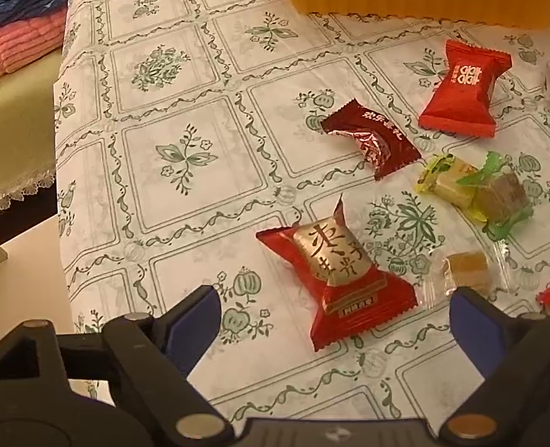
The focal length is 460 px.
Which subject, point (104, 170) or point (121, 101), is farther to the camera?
point (121, 101)

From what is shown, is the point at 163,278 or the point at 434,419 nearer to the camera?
the point at 434,419

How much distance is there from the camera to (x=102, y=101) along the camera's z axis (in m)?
0.312

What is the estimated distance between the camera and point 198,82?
31.1 cm

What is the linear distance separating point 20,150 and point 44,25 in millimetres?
314

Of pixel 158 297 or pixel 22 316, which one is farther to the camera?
pixel 22 316

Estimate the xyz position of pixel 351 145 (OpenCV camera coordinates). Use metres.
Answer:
(0.044, -0.045, 0.264)

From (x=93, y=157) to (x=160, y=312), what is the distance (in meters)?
0.122

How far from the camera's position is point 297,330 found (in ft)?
0.686

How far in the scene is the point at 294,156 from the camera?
0.265 meters

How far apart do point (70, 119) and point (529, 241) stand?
31.1cm

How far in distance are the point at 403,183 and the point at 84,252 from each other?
0.181 meters

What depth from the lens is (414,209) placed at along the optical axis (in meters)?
0.235

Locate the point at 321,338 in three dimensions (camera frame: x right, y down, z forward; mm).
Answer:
(19, 49, 192)

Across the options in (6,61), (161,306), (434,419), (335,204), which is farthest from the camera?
(6,61)

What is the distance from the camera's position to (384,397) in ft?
0.611

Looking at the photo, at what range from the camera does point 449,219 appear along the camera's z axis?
0.230 meters

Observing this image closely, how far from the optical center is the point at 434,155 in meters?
0.255

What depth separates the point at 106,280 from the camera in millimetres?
235

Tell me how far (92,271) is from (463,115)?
0.227 meters

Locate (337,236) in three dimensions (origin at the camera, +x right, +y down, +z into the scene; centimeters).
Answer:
(2.6, 0.6, 19.8)

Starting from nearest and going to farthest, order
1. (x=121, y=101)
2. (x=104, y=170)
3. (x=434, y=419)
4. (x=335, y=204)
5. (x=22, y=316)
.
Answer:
(x=434, y=419) → (x=335, y=204) → (x=104, y=170) → (x=121, y=101) → (x=22, y=316)

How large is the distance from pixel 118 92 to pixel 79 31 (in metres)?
0.116
